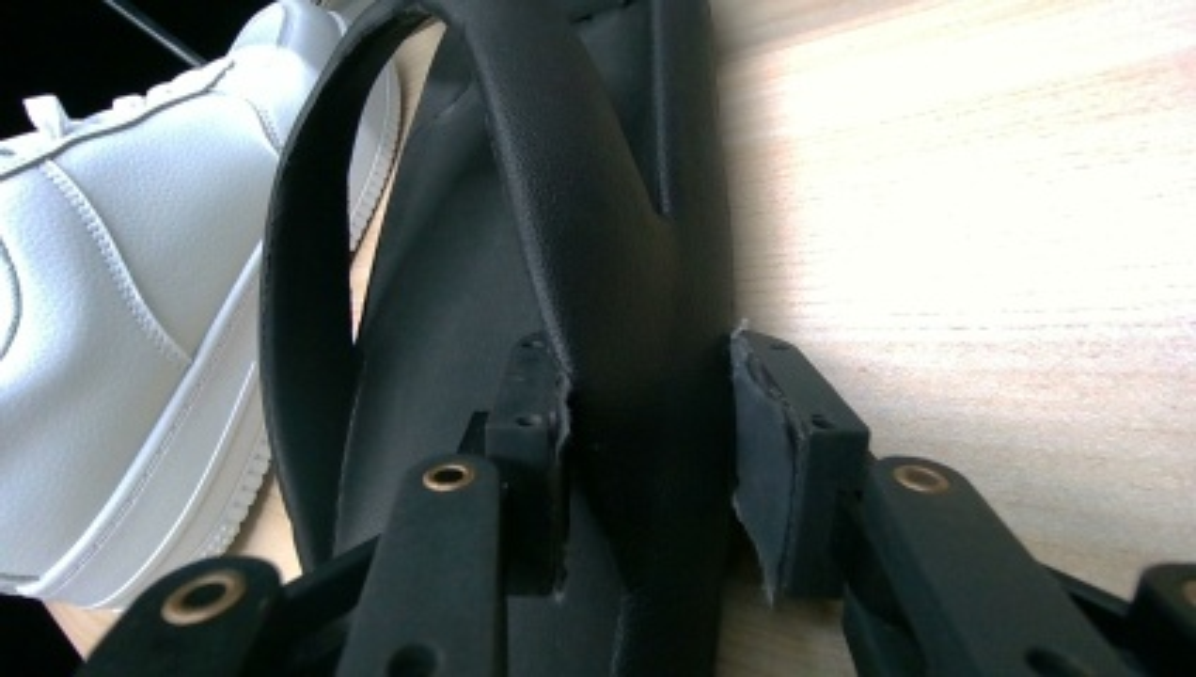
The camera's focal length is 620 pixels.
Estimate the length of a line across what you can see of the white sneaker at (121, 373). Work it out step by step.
Physical span ≈ 18.4 cm
Edges: (81, 605), (172, 82)
Apparent span = √((172 − 81)² + (605 − 82)²) = 531 px
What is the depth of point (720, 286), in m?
0.10
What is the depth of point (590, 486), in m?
0.08
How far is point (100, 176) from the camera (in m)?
0.19
